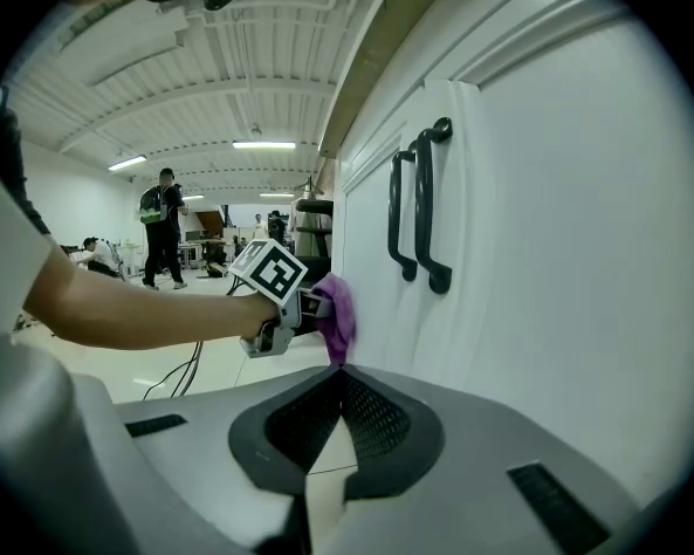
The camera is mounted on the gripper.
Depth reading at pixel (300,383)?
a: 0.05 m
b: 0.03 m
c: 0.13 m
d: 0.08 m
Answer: d
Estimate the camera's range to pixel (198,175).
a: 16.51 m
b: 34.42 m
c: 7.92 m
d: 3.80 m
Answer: d
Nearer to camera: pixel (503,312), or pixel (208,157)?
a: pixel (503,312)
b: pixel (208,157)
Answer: a
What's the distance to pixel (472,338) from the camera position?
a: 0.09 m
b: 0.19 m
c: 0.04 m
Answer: a
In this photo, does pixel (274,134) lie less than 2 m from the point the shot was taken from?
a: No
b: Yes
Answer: a
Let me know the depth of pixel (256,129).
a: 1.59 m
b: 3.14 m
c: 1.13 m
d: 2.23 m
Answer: d
